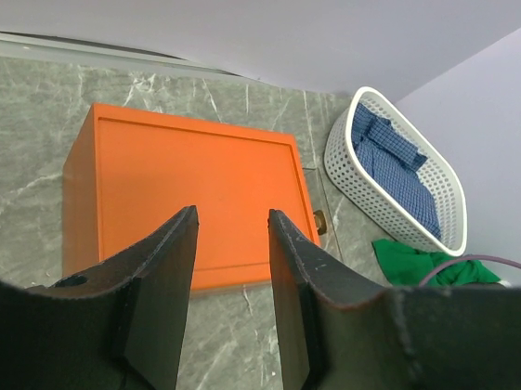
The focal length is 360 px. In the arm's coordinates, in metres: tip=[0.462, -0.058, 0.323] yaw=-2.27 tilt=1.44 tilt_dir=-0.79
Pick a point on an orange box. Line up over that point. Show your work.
Orange box: at (139, 165)
Spot straight below the gripper: (79, 314)
Error right in the image ~ -0.003 m
Error up in the image ~ 0.102 m
Image right, in the arm's axes = (cos(yaw), sin(yaw)) = (cos(-2.27), sin(-2.27)) = (-0.644, -0.765)
Image up, in the arm's axes = (-sin(yaw), cos(yaw)) = (0.765, -0.644)
Move = error right * image right + error up * image up = -0.003 * (-0.644, -0.765) + 0.102 * (0.765, -0.644) = (0.080, -0.063) m
Goal = tip + move = (0.462, -0.058) + (0.080, -0.063) = (0.542, -0.121) m
Distance to move = sqrt(0.080**2 + (-0.063)**2) = 0.102 m
Lined up before moving (within 0.02 m)? 0.102 >= 0.02, so no
